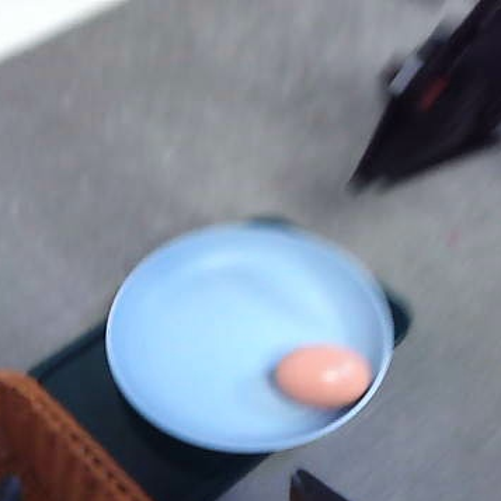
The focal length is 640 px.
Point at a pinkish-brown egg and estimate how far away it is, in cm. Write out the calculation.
Position in the image: (323, 375)
Edge pixels: (275, 376), (371, 376)
Size in the image = 371 - 275 = 96 px
Actual size ≈ 6.6 cm
Distance from the camera = focal length × actual size / size in the image = 640 × 6.6 / 96 = 44.0 cm
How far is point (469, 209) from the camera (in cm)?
56.9
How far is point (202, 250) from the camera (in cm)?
54.5
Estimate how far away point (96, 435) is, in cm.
46.0
